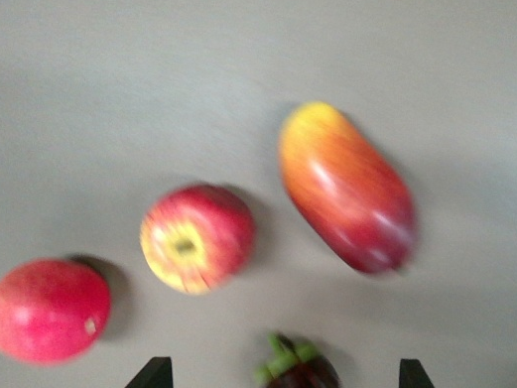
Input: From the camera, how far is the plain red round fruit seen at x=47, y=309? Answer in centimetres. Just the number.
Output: 25.7
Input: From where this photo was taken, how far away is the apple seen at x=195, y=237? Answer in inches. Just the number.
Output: 9.1
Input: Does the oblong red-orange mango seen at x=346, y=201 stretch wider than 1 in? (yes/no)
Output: Yes.
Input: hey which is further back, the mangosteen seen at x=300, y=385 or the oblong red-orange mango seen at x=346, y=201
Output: mangosteen
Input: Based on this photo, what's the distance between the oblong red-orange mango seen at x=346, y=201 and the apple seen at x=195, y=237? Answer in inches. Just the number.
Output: 3.7
